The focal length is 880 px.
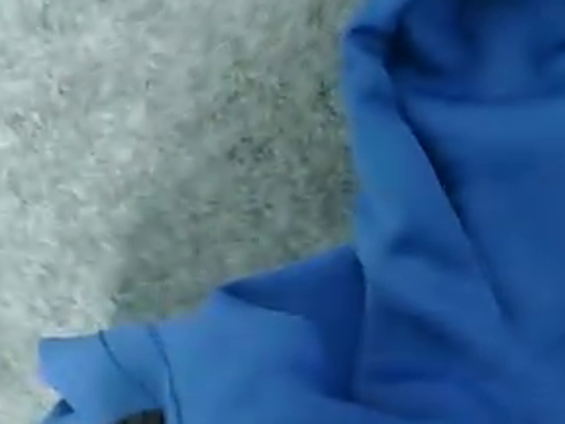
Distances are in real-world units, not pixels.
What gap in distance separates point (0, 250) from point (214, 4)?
0.078 meters

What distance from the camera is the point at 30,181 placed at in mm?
212

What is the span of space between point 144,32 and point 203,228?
0.048 metres

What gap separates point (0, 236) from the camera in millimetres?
213

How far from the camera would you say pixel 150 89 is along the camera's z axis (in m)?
0.207

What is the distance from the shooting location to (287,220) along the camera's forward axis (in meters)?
0.199

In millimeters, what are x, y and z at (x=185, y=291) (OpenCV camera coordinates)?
(-22, 18, 203)

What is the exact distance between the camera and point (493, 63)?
6.27 inches

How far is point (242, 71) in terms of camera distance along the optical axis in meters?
0.203

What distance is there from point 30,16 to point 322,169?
3.17 inches

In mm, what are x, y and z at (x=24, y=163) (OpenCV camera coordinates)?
(-63, -12, 213)

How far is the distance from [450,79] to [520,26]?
14 millimetres

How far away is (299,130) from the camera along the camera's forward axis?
0.656 ft

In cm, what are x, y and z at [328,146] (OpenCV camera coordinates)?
(1.0, -1.4, 19.9)

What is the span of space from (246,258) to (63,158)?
51mm

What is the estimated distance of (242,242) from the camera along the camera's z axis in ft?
0.660

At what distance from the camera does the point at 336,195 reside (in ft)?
0.648

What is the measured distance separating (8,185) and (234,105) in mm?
59
